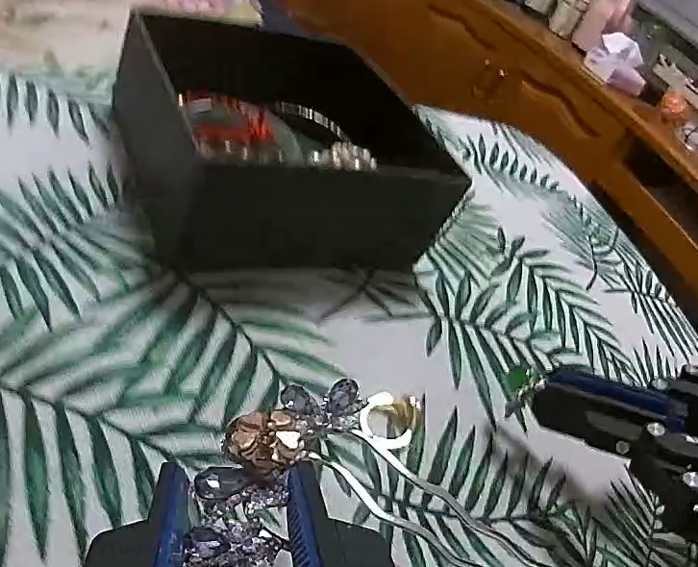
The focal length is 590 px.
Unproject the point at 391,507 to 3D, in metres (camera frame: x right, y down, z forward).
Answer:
(0.016, 0.076, 0.192)

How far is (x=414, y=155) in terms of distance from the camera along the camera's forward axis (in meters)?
0.284

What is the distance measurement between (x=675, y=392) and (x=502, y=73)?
1.386m

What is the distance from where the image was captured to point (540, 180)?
458 mm

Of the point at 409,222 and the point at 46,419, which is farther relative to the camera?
the point at 409,222

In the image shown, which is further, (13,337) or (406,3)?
(406,3)

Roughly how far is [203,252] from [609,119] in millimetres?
1267

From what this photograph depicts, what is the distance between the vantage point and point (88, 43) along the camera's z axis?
36.87 inches

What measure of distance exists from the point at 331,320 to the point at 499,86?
1.385 metres

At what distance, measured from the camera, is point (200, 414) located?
18.4 cm

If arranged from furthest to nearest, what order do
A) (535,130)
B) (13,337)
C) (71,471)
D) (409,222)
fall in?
(535,130) > (409,222) > (13,337) > (71,471)

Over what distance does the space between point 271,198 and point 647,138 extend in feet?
3.982

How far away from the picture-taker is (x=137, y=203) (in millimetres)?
241

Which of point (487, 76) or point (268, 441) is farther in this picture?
point (487, 76)

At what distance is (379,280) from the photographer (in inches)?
10.78

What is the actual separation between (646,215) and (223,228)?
1.213 meters

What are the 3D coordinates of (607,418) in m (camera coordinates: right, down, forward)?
(0.096, 0.046, 0.199)

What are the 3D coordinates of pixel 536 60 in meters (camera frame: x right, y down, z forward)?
(0.487, -0.558, 1.364)

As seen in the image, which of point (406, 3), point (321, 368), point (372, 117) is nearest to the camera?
point (321, 368)

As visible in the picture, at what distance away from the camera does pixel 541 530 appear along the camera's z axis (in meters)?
0.215

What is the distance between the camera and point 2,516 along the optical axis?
5.17 inches

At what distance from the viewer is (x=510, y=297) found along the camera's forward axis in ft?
1.033

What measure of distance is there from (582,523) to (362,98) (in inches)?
9.37
